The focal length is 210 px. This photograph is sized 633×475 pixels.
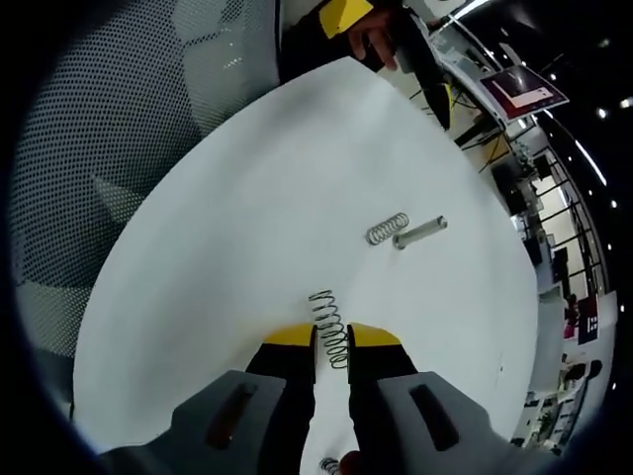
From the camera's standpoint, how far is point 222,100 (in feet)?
0.566

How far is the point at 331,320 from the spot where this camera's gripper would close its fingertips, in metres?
0.017

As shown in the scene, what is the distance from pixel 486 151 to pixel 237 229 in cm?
555.7

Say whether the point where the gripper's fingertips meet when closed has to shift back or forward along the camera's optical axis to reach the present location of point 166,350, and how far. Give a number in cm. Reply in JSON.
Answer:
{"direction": "back", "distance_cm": 3.9}

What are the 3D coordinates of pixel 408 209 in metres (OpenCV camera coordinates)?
(0.096, -0.029, 0.229)

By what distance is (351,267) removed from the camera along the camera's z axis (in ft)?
0.547

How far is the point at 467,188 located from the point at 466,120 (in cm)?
457.4

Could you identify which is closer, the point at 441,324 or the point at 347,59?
the point at 441,324

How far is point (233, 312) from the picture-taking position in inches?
4.60

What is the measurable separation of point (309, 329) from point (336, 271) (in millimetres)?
62

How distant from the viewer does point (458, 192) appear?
0.323 metres

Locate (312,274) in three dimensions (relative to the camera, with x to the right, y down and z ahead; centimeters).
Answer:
(-1.0, 2.9, 15.0)

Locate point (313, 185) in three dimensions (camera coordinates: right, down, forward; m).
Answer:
(-0.011, -0.042, 0.178)

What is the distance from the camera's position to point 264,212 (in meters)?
0.150

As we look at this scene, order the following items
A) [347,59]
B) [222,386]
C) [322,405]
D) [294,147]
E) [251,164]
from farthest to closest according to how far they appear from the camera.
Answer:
[347,59], [294,147], [251,164], [322,405], [222,386]

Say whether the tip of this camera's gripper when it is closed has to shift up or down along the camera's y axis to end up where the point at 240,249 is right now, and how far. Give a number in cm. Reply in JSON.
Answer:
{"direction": "up", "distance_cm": 5.1}

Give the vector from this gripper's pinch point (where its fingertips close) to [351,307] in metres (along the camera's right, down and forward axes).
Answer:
(0.016, -0.005, 0.029)

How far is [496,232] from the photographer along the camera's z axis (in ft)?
1.245

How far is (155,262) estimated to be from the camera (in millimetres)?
102

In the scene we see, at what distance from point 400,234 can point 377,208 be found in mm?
36

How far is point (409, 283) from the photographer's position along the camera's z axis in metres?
0.190

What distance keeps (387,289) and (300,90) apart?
25.6cm

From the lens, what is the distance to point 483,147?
3.664 meters

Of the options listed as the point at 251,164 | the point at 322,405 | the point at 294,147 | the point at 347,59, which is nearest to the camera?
the point at 322,405

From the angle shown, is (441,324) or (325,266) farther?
(441,324)

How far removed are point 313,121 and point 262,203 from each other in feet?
0.404

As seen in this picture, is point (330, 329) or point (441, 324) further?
point (441, 324)
